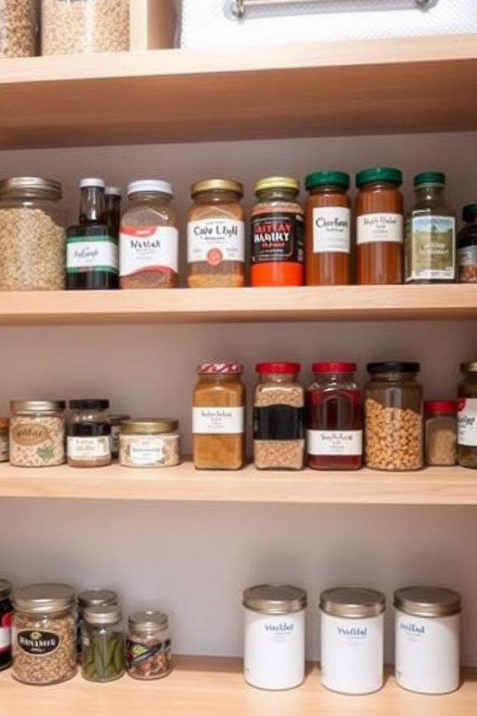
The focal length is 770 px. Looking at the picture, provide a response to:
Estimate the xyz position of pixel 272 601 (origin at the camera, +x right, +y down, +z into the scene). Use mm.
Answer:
(52, 379, 1184)

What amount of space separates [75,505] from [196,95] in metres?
0.72

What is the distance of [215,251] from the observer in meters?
1.12

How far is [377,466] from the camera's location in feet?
3.74

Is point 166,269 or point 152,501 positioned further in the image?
point 152,501

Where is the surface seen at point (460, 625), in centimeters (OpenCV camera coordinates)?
(36, 44, 125)

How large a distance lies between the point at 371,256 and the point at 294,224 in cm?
12

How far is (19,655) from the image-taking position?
120 centimetres

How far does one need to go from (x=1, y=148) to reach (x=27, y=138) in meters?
0.09

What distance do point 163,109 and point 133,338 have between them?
390 mm

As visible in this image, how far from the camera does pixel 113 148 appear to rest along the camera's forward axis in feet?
4.49

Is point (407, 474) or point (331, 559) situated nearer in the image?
point (407, 474)

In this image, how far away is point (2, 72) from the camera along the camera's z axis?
3.45ft

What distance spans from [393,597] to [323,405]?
1.23 feet

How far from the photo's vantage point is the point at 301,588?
1280 millimetres

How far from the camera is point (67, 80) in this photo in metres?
1.04

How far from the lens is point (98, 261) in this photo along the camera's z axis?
3.71ft

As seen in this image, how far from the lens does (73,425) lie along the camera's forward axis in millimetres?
1185

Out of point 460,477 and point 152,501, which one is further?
point 152,501

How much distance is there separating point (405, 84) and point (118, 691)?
0.99m

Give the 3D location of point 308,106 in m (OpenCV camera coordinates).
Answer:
(0.10, -0.37, 1.17)
